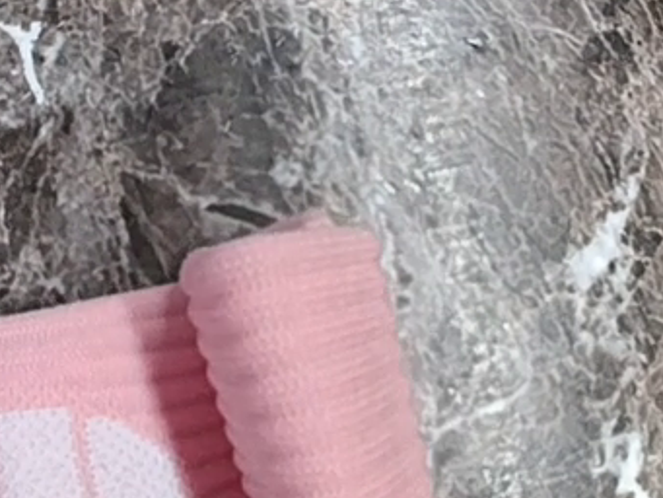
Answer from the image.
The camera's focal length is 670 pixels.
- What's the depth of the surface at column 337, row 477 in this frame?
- 7.5 cm.
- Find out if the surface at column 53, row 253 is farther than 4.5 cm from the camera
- Yes.
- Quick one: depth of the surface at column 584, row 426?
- 11.7 cm.
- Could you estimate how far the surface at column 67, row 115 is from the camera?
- 10.3 cm.
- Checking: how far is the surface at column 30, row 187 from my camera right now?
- 10.1 cm.
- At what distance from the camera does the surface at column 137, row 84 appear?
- 10.6 cm.
